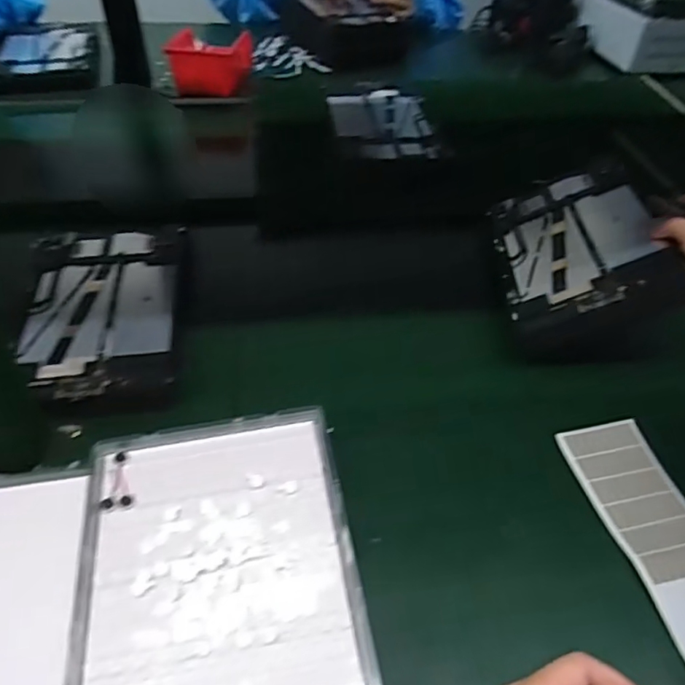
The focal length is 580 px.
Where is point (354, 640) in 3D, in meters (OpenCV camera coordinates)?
(0.007, 0.175, 0.340)

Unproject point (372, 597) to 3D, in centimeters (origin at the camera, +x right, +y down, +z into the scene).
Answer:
(2.0, 16.6, 37.9)

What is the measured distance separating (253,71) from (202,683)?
988 millimetres

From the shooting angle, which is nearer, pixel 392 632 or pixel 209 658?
pixel 209 658

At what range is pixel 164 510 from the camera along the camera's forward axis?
1.273ft

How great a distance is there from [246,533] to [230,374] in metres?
0.182

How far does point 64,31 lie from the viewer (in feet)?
3.469

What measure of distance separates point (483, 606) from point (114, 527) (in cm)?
24.7

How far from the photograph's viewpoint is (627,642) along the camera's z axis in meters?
0.371

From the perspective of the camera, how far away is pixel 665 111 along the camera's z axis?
36.45 inches

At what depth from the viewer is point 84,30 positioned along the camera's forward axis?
105.9cm

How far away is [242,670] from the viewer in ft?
1.063

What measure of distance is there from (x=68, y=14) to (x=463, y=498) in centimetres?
130.4

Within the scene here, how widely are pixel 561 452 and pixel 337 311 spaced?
13.42 inches

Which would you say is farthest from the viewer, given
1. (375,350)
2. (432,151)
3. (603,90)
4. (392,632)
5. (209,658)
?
(603,90)

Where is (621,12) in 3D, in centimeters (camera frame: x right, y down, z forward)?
(52.3, -61.9, 107.8)

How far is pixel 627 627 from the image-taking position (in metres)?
0.377

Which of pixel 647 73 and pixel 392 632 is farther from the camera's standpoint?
pixel 647 73

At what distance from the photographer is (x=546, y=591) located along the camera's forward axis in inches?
15.26

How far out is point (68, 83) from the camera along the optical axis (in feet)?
3.180

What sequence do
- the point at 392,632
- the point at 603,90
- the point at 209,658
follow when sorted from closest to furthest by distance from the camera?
the point at 209,658 → the point at 392,632 → the point at 603,90

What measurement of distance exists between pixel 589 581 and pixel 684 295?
0.250 metres

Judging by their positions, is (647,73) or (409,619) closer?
(409,619)
